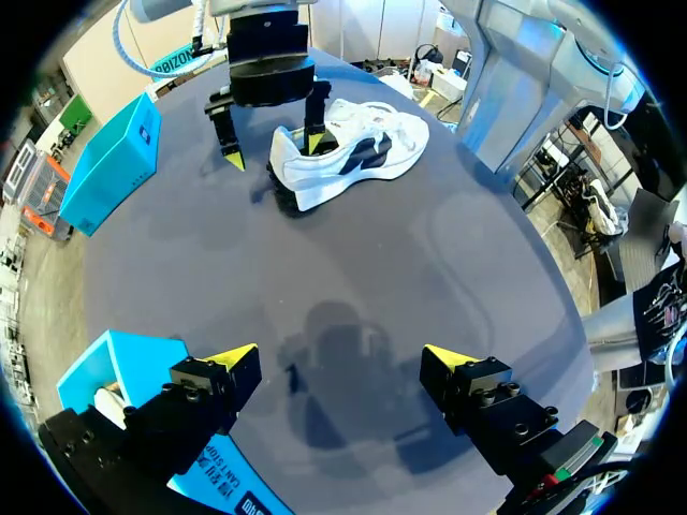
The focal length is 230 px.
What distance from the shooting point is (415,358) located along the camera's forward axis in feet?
0.863

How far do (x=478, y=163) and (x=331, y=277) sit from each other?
1.259 ft

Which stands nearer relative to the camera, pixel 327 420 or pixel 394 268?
pixel 327 420

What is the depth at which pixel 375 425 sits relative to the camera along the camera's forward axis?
23.3cm

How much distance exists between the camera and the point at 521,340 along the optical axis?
10.41 inches

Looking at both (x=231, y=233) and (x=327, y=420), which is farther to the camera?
(x=231, y=233)

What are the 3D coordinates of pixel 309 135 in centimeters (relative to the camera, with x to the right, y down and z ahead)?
(-4.0, -15.8, 24.9)

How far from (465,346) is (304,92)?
35.1 cm

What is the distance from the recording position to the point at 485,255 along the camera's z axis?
311 mm

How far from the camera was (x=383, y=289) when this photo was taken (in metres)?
0.294

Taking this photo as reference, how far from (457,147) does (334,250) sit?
1.158 ft

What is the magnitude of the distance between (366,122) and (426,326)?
11.47 inches

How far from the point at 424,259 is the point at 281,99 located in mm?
266

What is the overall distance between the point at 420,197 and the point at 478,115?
525mm

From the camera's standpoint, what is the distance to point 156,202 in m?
0.345

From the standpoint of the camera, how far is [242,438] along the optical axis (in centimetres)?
21.9

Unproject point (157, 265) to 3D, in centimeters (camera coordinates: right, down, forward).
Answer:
(-32.2, 0.5, 30.0)

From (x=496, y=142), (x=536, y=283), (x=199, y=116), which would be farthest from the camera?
(x=496, y=142)

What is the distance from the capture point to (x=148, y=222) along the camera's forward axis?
1.079 ft

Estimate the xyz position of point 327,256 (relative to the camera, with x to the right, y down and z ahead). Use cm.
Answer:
(-1.9, -0.8, 30.8)

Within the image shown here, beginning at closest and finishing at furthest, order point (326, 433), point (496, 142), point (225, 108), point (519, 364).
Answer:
1. point (225, 108)
2. point (326, 433)
3. point (519, 364)
4. point (496, 142)

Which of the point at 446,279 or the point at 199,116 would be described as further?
the point at 199,116

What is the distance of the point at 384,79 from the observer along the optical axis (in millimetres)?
1458
